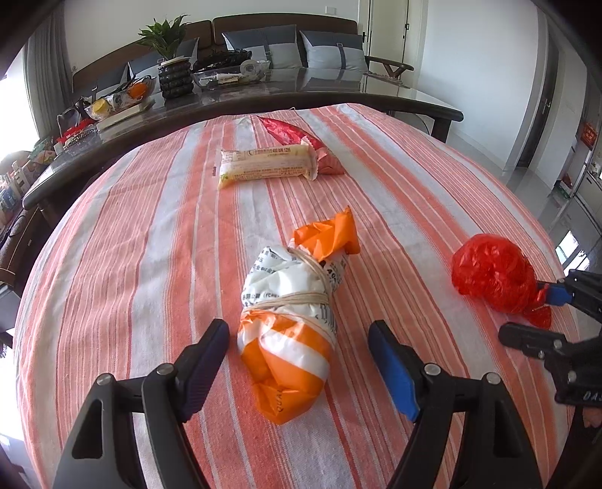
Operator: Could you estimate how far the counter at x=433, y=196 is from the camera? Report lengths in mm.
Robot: 202 millimetres
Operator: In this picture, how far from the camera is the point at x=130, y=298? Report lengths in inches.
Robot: 5.0 inches
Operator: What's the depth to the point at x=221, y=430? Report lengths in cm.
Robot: 8.5 centimetres
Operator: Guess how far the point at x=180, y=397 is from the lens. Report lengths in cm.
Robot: 6.1 centimetres
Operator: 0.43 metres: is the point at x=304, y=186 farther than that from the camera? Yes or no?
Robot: no
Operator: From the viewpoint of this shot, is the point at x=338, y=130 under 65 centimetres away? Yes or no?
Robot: yes
